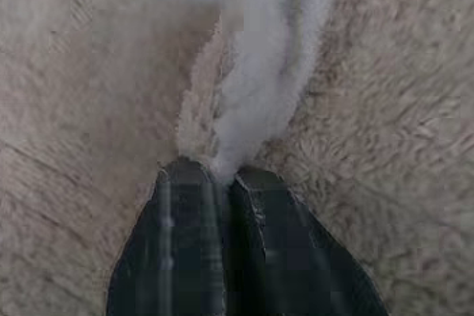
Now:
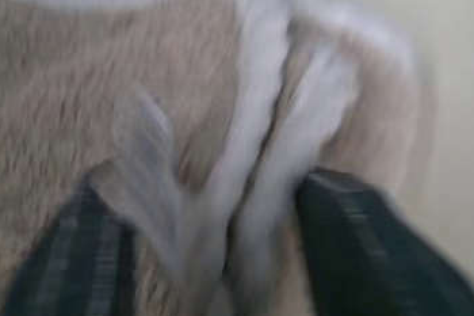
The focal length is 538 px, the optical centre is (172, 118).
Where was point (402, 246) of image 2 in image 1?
on the gripper
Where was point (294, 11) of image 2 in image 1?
moved
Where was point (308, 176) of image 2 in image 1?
on the gripper
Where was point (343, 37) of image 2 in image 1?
moved
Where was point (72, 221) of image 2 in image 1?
on the gripper
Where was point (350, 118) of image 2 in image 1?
moved
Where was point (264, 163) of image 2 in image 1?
moved
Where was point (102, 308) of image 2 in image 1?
on the gripper
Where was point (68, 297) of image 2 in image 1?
on the gripper
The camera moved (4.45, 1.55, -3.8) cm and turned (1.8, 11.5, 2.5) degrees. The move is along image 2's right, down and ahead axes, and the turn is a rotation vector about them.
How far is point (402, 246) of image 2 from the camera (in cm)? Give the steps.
Same point in image 1: it moves with the camera, so can't triangulate
Estimated depth ≈ 7.1 cm
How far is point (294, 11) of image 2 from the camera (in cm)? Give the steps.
Same point in image 1: it moved, so can't triangulate
Estimated depth ≈ 11.6 cm
